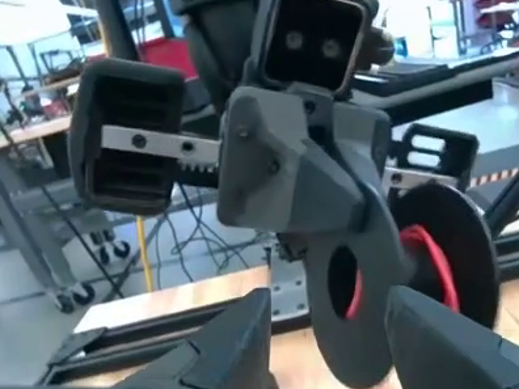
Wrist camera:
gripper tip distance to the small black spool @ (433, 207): 54 mm
